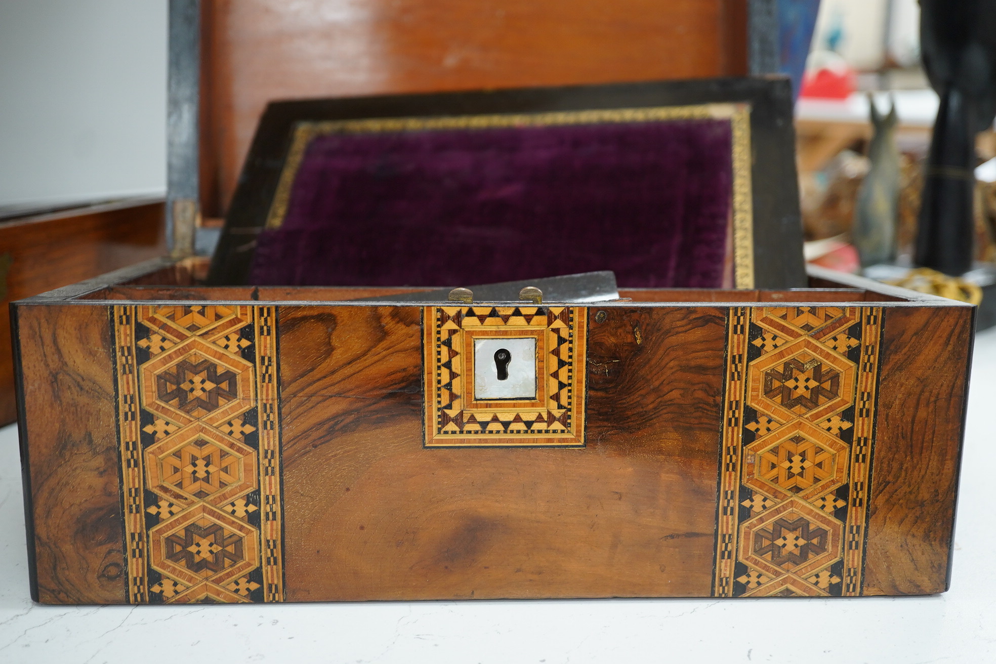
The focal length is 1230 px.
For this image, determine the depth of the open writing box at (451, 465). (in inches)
19 in
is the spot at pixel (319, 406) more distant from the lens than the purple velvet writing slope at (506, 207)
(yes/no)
No
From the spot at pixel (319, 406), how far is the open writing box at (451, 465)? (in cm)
6 cm
